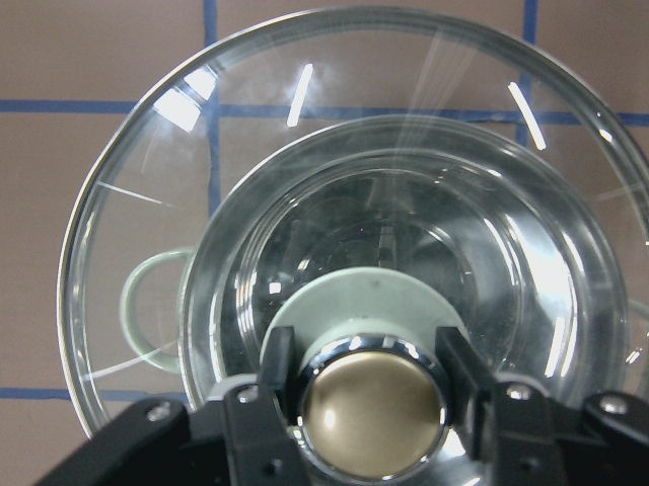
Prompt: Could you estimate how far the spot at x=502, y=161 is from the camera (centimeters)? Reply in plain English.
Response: Relative to the camera, the spot at x=502, y=161 sits at a depth of 20.3 cm.

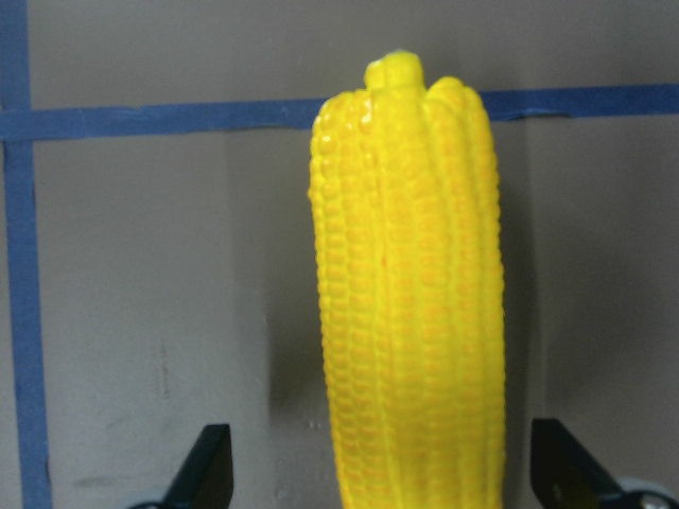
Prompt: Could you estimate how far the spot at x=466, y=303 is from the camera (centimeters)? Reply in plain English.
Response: Relative to the camera, the spot at x=466, y=303 sits at a depth of 11.8 cm.

